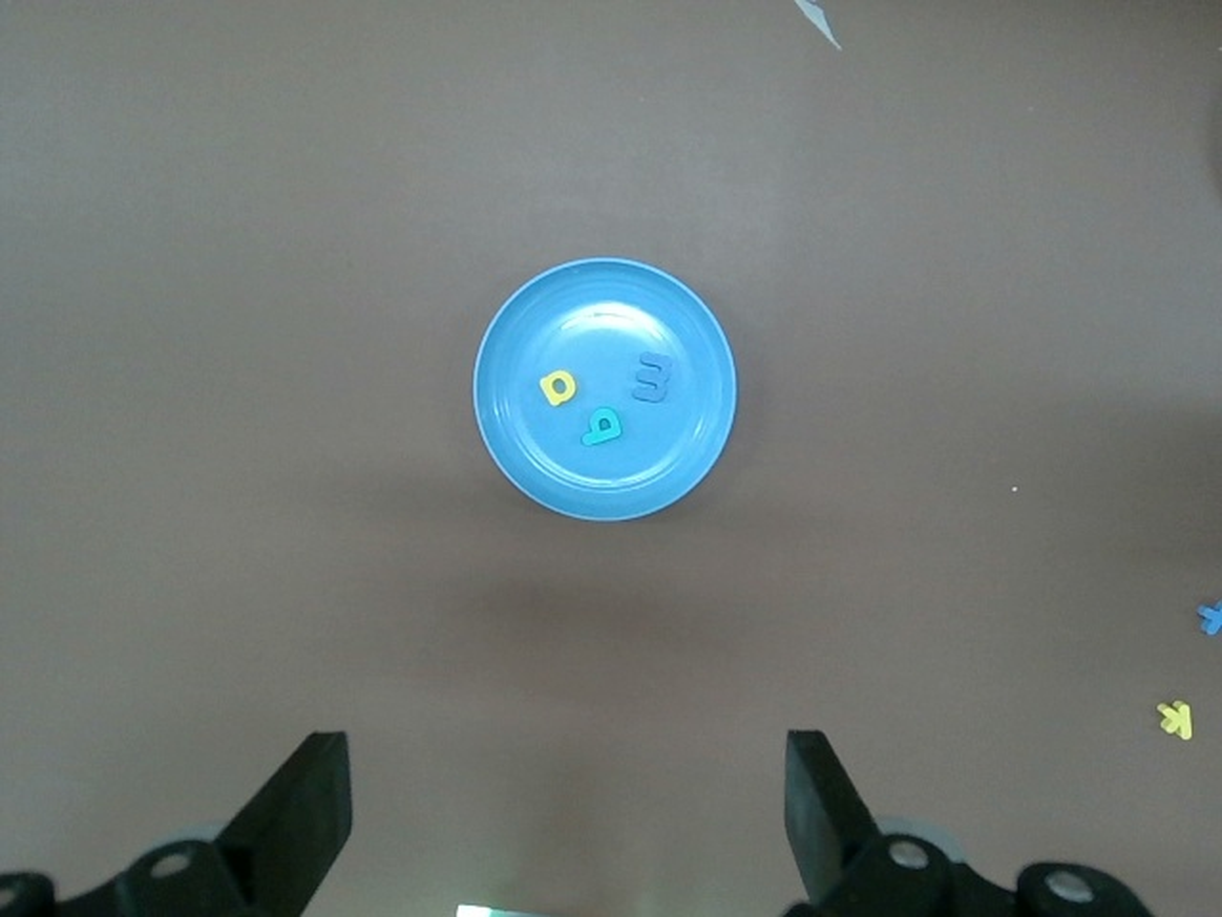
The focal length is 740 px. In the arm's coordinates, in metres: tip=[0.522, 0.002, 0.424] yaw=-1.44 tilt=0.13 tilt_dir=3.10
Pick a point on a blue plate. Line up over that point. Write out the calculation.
Blue plate: at (604, 363)
Spot straight below the gripper: (615, 430)
Error right in the picture ≈ -0.007 m
Error up in the picture ≈ 0.050 m
Picture right, in the arm's axes = (cos(yaw), sin(yaw)) = (cos(-1.44), sin(-1.44)) = (0.130, -0.991)
Picture up, in the arm's axes = (-sin(yaw), cos(yaw)) = (0.991, 0.130)
Move = error right × picture right + error up × picture up = -0.007 × (0.130, -0.991) + 0.050 × (0.991, 0.130) = (0.049, 0.013) m
New position = tip + move = (0.522, 0.002) + (0.049, 0.013) = (0.571, 0.015) m
Length of the move = √(0.049² + 0.013²) = 0.051 m
Lined up before moving (within 0.02 m)? 0.051 ≥ 0.02, so no
